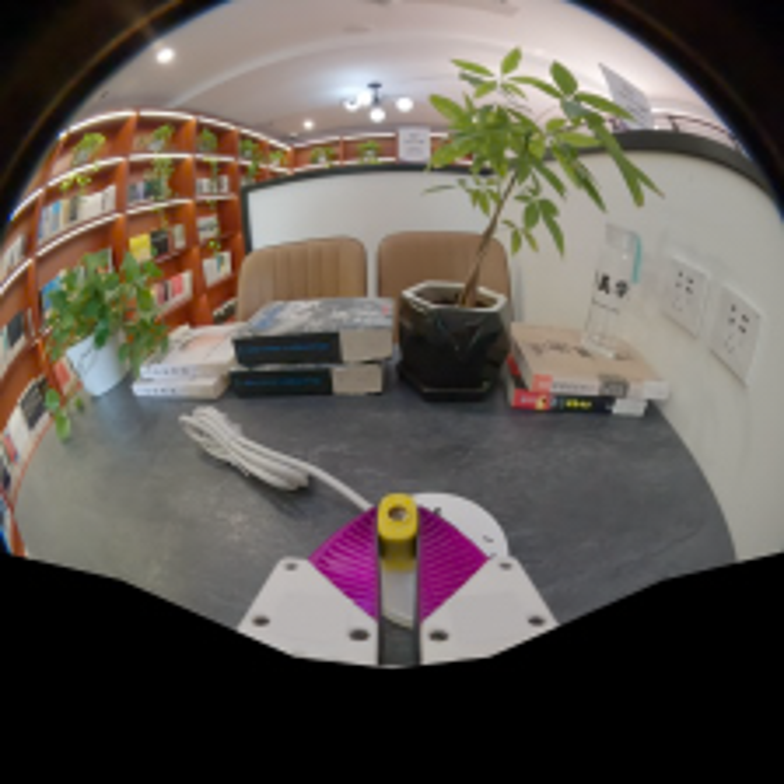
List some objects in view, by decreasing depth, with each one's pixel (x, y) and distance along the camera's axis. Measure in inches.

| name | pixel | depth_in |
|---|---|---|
| green potted plant | [323, 155] | 135.9 |
| green potted plant | [369, 152] | 134.8 |
| brown chair | [404, 257] | 32.7 |
| brown chair | [309, 267] | 32.0 |
| thick book | [190, 351] | 16.2 |
| thick book | [145, 386] | 15.2 |
| thick book | [316, 379] | 14.6 |
| thick book | [551, 358] | 13.6 |
| thick book | [341, 330] | 13.4 |
| thick book | [519, 397] | 13.1 |
| black plant pot | [449, 351] | 12.5 |
| clear plastic bottle | [617, 267] | 11.3 |
| white coiled cable | [218, 435] | 10.4 |
| white round device | [470, 519] | 7.7 |

